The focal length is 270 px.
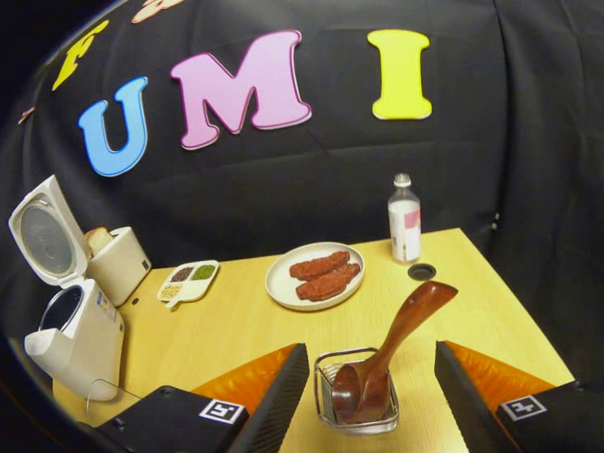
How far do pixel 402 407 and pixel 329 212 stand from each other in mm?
586

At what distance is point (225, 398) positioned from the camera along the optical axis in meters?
0.08

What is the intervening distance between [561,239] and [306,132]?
0.82 m

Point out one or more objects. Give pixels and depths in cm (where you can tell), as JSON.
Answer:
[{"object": "small bottle", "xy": [405, 230], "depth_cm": 47.2}, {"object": "open cooker", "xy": [80, 336]}, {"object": "wire chopstick holder", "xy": [357, 421]}, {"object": "wooden table", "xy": [239, 332], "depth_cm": 43.4}, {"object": "wooden spoon", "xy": [406, 324]}]

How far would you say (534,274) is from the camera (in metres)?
0.59

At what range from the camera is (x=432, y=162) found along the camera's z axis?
66.3 cm

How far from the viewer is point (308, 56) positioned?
55.0 cm

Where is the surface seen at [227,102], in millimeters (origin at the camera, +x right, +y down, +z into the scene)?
(-218, -361, 604)

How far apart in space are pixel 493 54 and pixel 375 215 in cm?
74.3

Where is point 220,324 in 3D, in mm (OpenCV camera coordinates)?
(-170, 211, 463)

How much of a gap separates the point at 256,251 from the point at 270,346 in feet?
1.44

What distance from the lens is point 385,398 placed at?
0.588ft

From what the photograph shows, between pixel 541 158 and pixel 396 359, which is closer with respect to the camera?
pixel 396 359

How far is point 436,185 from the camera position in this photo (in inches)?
27.27

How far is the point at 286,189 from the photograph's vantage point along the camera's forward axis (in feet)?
2.32

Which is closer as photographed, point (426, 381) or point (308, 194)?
point (426, 381)

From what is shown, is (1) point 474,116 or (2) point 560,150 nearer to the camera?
(2) point 560,150

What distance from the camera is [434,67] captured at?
1.774 ft
